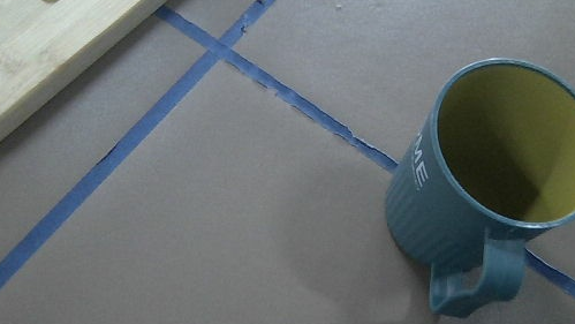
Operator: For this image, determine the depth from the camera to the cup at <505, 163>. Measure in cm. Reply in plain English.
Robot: Somewhere near 31.2 centimeters.
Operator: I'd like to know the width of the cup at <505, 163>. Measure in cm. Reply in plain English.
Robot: Somewhere near 6.8 centimeters.
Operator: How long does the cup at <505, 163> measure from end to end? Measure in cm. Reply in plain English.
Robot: Looks like 11.5 centimeters.
